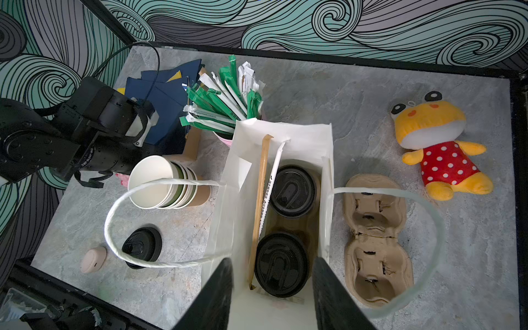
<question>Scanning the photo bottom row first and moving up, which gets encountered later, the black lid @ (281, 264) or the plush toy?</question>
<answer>the plush toy</answer>
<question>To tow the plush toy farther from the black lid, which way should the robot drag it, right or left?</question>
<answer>right</answer>
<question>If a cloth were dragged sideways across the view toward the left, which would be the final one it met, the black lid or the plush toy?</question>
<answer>the black lid</answer>
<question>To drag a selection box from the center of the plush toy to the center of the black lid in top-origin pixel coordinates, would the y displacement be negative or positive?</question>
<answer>positive</answer>
